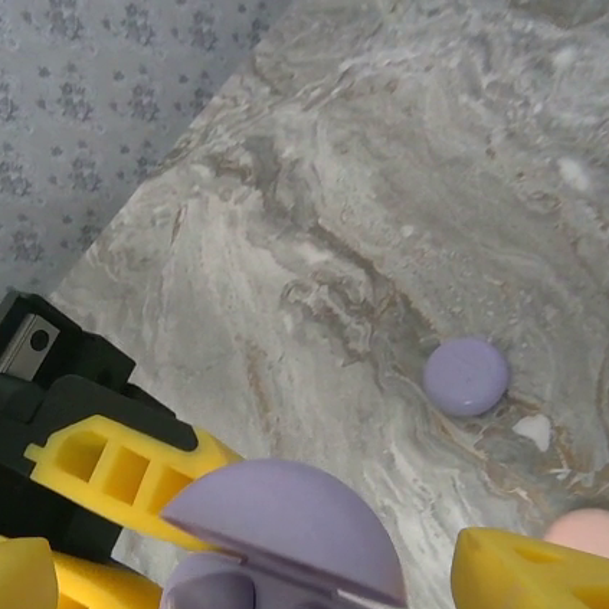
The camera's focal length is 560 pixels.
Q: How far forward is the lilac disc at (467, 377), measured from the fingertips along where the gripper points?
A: About 222mm
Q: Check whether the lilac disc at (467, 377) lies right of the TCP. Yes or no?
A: Yes
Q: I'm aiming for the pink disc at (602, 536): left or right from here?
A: Right
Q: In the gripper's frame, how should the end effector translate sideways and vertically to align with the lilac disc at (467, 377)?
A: 129mm to the right / 91mm down
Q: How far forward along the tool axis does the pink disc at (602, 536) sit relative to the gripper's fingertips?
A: About 129mm
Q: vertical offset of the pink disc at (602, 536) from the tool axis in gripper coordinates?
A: 124mm down
